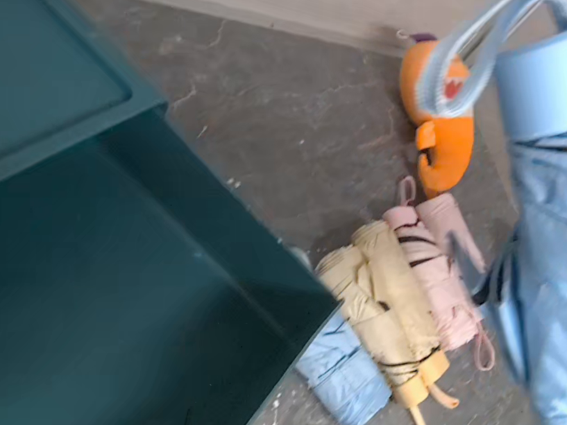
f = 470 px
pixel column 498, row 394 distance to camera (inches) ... 20.6
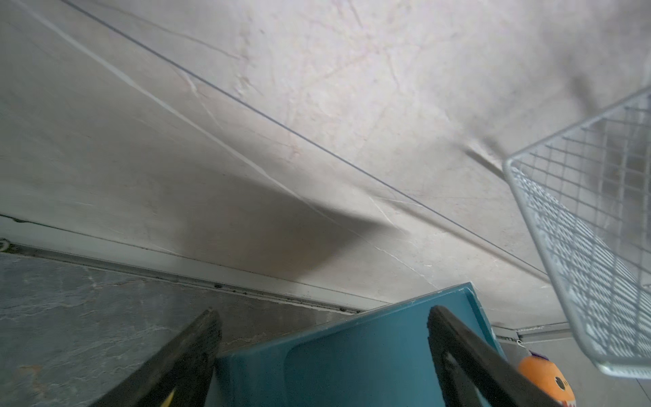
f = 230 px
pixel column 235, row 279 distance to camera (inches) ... 11.8
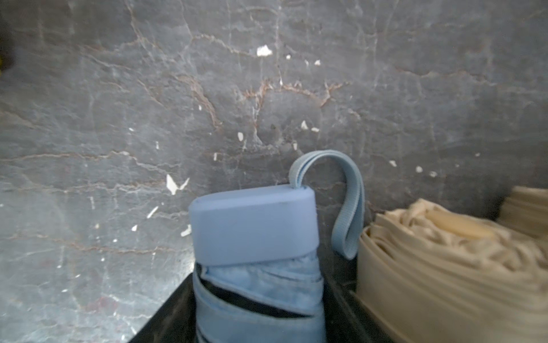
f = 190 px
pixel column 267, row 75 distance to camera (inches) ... 3.6
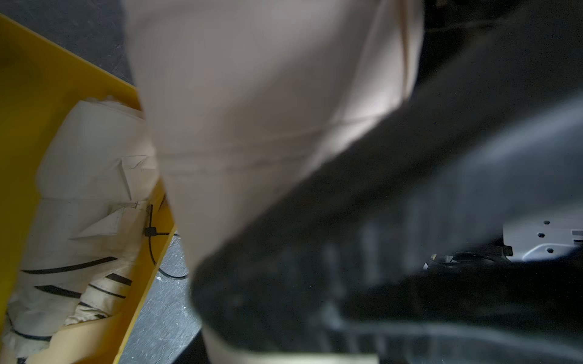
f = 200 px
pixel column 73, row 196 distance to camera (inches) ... 4.9
